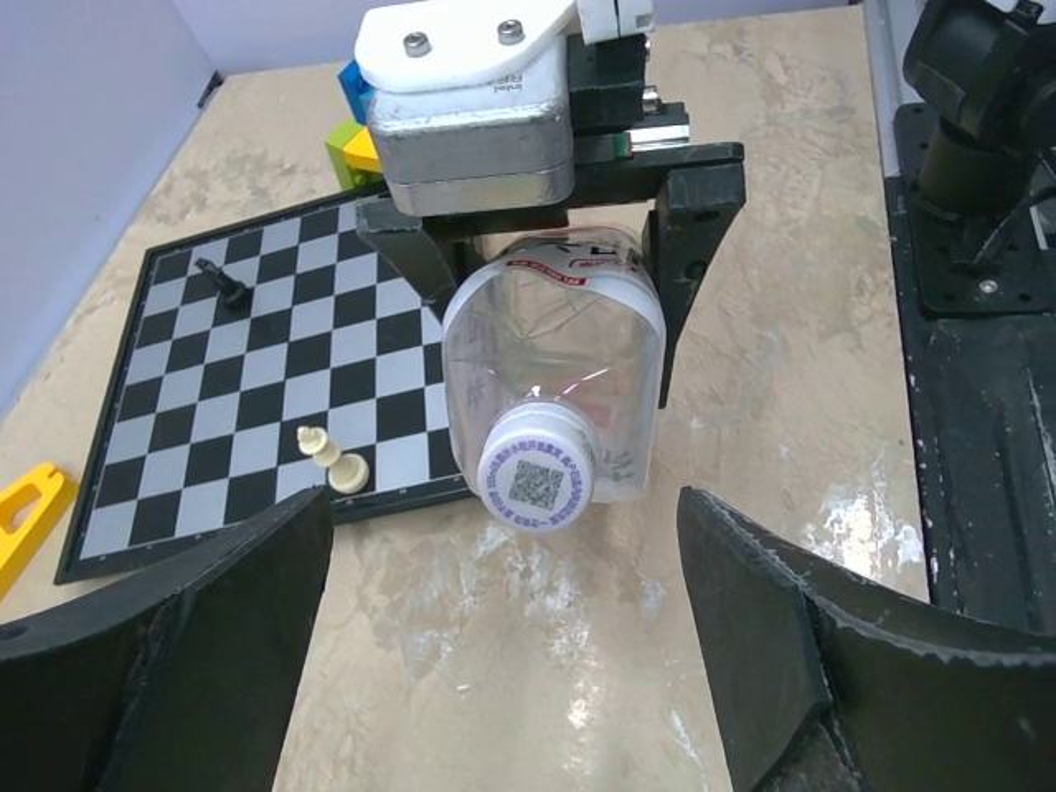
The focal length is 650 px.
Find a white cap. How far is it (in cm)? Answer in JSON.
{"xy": [540, 449], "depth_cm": 15.3}
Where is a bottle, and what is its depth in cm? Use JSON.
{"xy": [555, 330], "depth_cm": 19.3}
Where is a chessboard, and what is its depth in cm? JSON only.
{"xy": [332, 347], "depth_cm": 47.5}
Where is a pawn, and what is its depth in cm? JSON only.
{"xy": [347, 469], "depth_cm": 39.9}
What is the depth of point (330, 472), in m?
0.398
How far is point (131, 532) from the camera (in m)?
0.430
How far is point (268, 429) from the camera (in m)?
0.449
